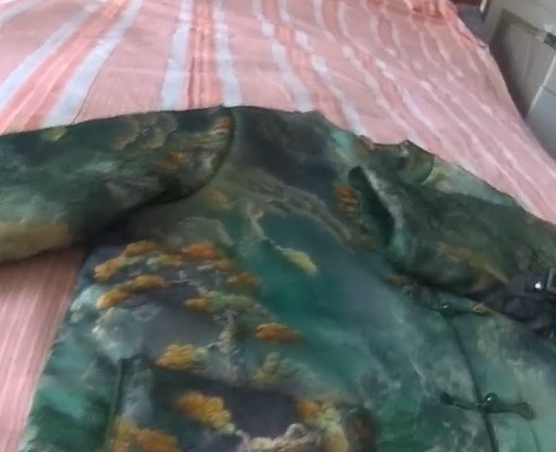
### distance camera the spot at pixel (x=300, y=423)
A) 24cm
B) 12cm
C) 17cm
A) 24cm

### Please report the distance between the lens and the jacket at pixel (x=251, y=387).
A) 18cm
B) 25cm
B) 25cm

### Which is farther out, the spot at pixel (x=164, y=82) or the spot at pixel (x=81, y=238)?
A) the spot at pixel (x=164, y=82)
B) the spot at pixel (x=81, y=238)
A) the spot at pixel (x=164, y=82)

### What depth would a depth sensor at the camera report for the spot at pixel (x=112, y=209)?
A) 49cm
B) 32cm
B) 32cm

